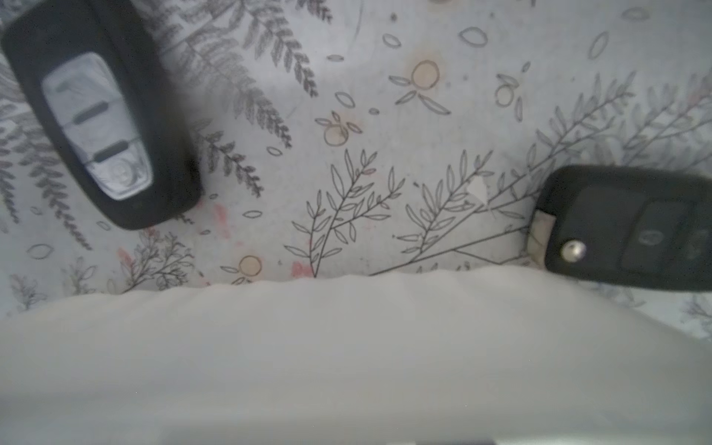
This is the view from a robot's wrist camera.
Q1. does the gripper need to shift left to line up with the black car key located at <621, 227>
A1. No.

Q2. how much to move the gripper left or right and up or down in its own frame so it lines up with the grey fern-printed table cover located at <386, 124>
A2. Right by 1.1 centimeters, then up by 7.8 centimeters.

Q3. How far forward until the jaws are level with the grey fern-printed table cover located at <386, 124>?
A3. About 2.7 centimeters.

